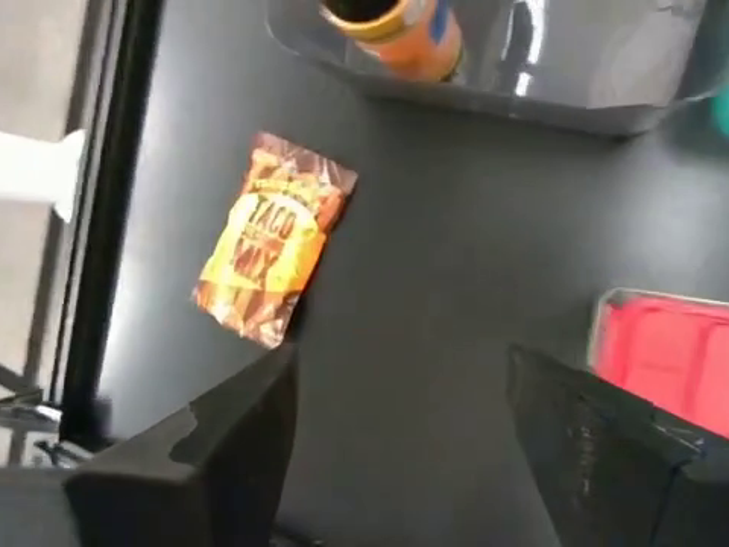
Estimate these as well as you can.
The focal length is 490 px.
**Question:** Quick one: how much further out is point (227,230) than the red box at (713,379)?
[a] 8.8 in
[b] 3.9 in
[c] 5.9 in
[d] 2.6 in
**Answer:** [c] 5.9 in

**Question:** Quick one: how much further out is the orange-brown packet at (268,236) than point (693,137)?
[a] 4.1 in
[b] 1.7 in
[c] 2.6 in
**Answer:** [c] 2.6 in

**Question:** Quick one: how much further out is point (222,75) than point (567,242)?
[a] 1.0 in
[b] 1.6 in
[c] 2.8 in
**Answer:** [c] 2.8 in

